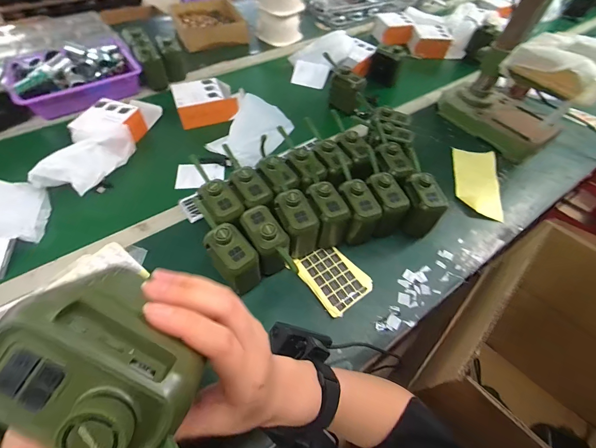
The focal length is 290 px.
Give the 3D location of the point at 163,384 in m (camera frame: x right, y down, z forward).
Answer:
(-0.060, 0.072, 0.131)

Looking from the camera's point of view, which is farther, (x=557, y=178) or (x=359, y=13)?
(x=359, y=13)

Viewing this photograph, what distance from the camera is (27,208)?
56.0 centimetres

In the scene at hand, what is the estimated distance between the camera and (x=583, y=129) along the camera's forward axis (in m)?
0.713

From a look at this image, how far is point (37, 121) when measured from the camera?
2.332 ft

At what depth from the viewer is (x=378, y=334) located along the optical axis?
1.517 feet

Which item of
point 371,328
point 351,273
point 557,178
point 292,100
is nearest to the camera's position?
point 371,328

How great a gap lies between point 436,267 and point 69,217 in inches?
28.75

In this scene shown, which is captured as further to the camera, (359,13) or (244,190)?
(359,13)

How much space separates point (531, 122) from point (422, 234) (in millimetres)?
464

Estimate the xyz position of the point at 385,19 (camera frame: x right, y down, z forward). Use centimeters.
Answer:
(31.2, -72.6, 104.0)

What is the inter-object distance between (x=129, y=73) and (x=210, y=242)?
22.79 inches

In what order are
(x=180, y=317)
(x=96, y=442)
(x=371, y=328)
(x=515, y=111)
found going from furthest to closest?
(x=515, y=111) > (x=371, y=328) > (x=180, y=317) > (x=96, y=442)

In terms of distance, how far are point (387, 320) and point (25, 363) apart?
0.451 m

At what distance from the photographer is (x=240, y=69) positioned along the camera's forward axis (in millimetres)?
930

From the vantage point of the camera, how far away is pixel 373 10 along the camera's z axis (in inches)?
44.79

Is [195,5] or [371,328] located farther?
[195,5]

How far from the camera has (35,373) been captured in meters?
0.118

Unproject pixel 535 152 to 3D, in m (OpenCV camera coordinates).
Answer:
(0.583, -0.174, 0.715)

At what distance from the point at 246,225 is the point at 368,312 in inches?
9.64

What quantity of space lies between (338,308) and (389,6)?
124.2cm

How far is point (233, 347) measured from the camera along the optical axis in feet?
0.543

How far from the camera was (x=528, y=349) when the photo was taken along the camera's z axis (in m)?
0.896
